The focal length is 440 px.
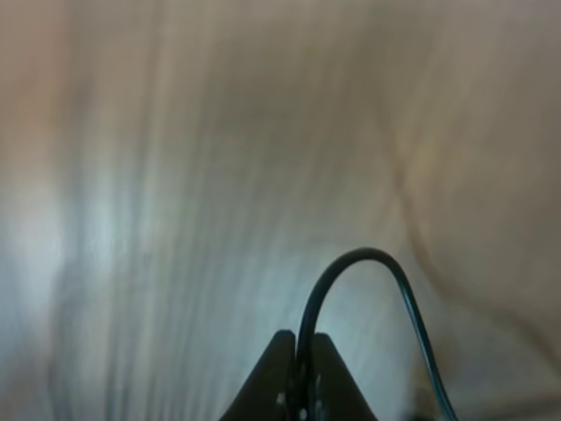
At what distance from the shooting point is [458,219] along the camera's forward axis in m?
0.137

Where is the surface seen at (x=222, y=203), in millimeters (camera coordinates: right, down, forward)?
(-20, -2, 153)

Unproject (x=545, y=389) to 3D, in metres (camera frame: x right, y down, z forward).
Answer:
(0.104, 0.070, 0.164)

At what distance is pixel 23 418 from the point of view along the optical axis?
256mm

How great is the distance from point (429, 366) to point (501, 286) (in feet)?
0.154

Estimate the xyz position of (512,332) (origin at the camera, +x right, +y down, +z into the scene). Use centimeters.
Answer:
(8.5, 4.5, 15.4)

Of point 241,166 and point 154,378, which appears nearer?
point 241,166

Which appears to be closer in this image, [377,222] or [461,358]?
[377,222]

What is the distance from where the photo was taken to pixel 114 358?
21.0 cm

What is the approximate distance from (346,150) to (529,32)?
58 millimetres

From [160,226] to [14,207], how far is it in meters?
0.062

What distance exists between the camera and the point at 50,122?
15.3 cm

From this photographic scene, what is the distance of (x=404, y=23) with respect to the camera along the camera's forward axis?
0.112 meters

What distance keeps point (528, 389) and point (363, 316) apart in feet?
0.240

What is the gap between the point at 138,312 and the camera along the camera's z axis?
0.190 m

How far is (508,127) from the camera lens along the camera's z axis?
11.9 centimetres

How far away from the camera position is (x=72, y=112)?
0.488 feet

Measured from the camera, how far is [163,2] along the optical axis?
124mm

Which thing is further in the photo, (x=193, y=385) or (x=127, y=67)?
(x=193, y=385)

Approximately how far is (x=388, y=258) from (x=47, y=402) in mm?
207

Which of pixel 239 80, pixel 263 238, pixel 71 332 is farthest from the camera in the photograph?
pixel 71 332

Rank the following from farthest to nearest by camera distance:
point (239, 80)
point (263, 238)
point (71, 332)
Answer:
1. point (71, 332)
2. point (263, 238)
3. point (239, 80)

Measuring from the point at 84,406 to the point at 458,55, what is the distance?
243mm
